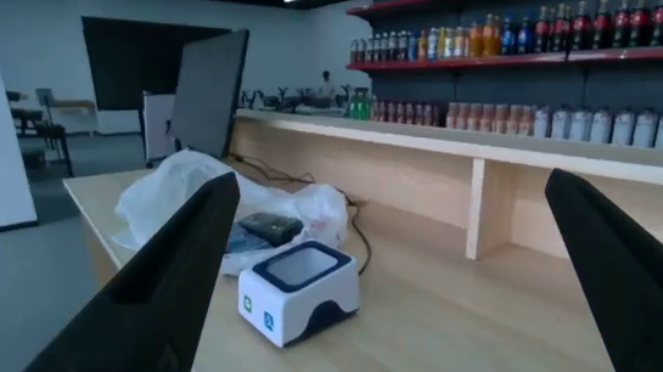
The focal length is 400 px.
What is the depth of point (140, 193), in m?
0.604
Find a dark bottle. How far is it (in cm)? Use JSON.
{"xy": [268, 229], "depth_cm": 65.7}
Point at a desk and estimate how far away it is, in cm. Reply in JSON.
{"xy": [465, 334], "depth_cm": 43.5}
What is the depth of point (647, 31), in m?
1.467
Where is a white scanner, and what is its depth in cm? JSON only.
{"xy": [297, 292], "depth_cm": 40.9}
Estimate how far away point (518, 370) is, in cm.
38.1
